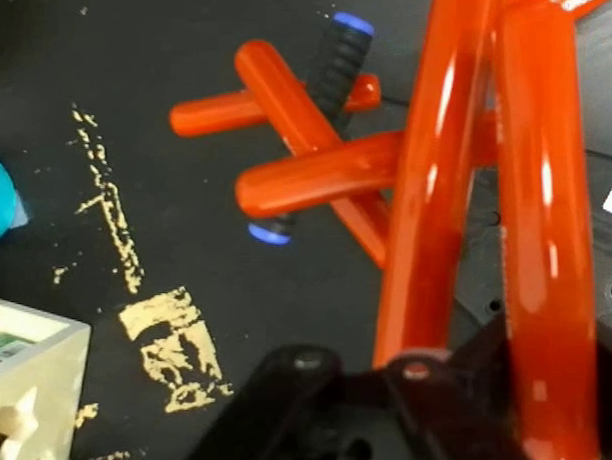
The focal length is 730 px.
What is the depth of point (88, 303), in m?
0.460
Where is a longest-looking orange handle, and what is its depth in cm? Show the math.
Location: (550, 314)
Edges: (502, 252), (590, 248)
Size in pixels = sqrt((590 - 502)^2 + (252 - 248)^2) = 88 px
Real size: about 1.7 cm
Depth = focal length * real size / size in pixels = 730 * 1.7 / 88 = 14.1 cm
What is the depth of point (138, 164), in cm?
44.2
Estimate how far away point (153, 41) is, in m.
0.428
